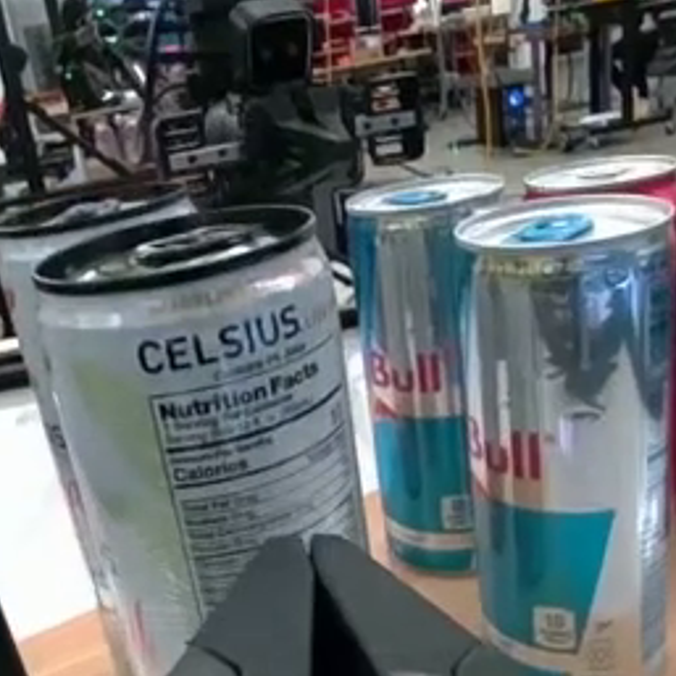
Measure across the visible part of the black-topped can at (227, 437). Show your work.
True span ≈ 5.2 cm
Edge pixels: (78, 471), (350, 410)
Span in the image = √((350 - 78)² + (471 - 410)²) = 279 px
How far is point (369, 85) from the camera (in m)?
0.560
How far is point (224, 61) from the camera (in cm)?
56.1
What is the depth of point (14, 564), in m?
0.469
